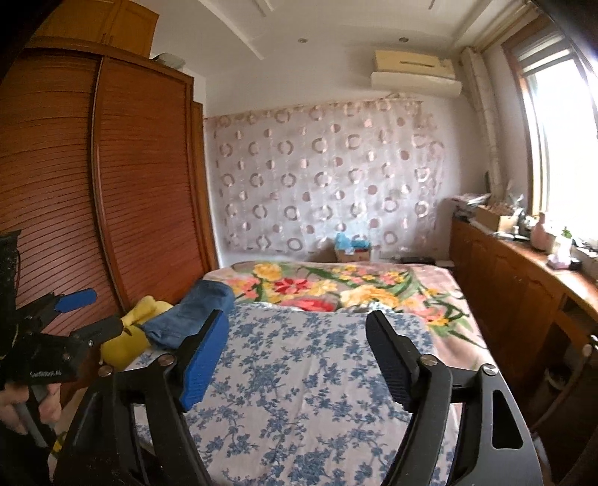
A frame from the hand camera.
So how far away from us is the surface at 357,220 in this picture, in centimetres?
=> The camera is 217.9cm from the surface at 357,220.
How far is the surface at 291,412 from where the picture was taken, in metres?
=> Looks like 0.337m.
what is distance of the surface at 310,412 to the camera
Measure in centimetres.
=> The depth is 33.3cm.
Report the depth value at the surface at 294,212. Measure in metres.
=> About 2.258m from the camera.
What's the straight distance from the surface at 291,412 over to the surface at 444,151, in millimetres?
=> My estimate is 2395mm.
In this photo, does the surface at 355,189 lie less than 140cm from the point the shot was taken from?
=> no
